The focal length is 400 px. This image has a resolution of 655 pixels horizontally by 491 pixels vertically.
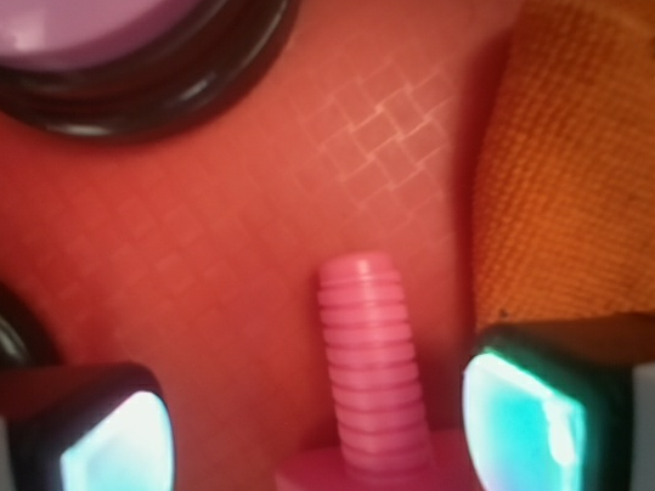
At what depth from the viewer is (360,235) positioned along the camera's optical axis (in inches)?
3.69

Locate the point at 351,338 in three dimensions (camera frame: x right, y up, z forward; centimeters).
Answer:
(0.5, -1.8, 7.9)

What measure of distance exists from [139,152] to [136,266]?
0.026 m

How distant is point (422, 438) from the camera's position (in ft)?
0.259

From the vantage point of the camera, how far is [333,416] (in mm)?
95

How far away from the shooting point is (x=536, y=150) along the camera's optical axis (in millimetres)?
74

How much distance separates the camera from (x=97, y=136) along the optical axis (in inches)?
3.24

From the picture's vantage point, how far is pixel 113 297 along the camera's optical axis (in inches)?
3.60

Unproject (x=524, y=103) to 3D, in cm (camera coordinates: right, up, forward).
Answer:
(3.7, 2.7, 7.4)

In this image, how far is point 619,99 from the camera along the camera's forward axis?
6.7 centimetres

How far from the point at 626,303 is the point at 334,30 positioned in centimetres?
8.6

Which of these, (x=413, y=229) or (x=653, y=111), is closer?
(x=653, y=111)

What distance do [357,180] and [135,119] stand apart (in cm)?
5.0

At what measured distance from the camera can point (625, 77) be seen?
65 millimetres

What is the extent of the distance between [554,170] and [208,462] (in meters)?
0.099

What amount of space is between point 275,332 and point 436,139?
59mm

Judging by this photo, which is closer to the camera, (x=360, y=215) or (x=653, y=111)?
(x=653, y=111)

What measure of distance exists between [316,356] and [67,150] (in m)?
0.076

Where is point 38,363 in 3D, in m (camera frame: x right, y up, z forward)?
(-0.065, -0.026, 0.085)

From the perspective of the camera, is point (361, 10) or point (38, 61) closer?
point (38, 61)

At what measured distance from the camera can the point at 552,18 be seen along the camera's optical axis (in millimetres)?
67
